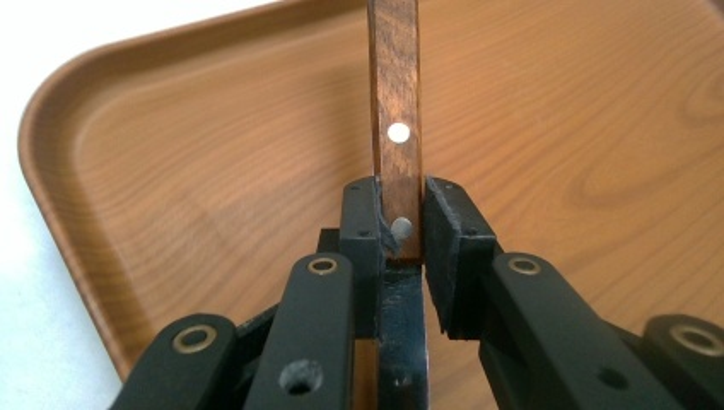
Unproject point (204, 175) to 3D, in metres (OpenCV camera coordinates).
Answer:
(-0.052, -0.010, 0.121)

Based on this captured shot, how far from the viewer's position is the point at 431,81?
6.30 inches

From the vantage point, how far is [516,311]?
2.37 inches

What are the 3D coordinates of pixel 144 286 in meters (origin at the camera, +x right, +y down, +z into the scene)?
(-0.062, 0.023, 0.106)

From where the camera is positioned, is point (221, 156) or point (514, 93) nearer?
point (221, 156)

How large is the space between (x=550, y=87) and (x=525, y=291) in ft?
0.492

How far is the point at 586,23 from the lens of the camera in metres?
0.204

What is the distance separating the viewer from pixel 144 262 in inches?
4.24

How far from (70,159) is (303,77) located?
8.0 cm

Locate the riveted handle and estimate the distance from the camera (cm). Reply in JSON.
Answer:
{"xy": [393, 87], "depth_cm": 10.0}

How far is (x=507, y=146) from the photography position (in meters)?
0.160

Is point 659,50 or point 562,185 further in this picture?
point 659,50

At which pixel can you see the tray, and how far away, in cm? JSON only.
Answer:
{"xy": [173, 171], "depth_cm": 11.8}

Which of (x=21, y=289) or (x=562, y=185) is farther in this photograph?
(x=562, y=185)

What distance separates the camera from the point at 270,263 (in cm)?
11.8

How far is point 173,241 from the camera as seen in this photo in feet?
0.367

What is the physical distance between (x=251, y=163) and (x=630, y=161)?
176 mm

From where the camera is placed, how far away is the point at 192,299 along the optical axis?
108 millimetres
